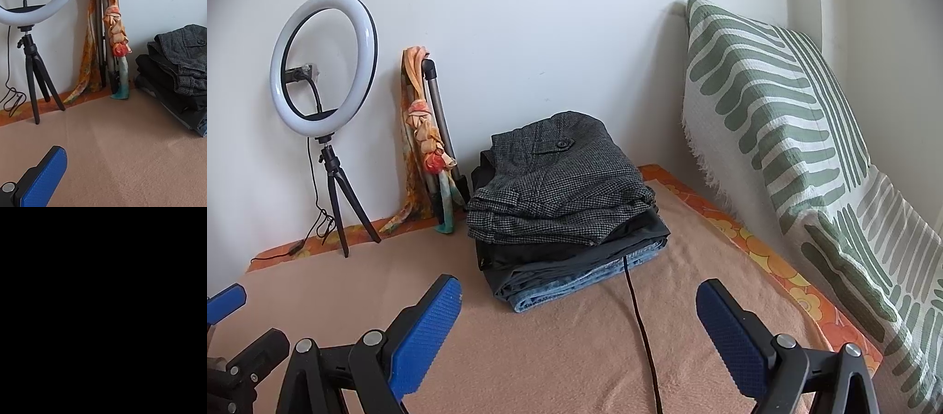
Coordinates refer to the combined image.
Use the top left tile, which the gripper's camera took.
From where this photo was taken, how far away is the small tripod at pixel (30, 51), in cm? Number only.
39.0

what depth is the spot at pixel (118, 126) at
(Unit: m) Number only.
0.397

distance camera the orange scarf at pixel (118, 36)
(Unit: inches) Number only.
16.0

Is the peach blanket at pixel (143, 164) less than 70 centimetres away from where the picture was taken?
Yes.

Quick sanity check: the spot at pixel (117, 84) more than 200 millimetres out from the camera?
Yes.

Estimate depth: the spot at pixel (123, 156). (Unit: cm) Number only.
32.8

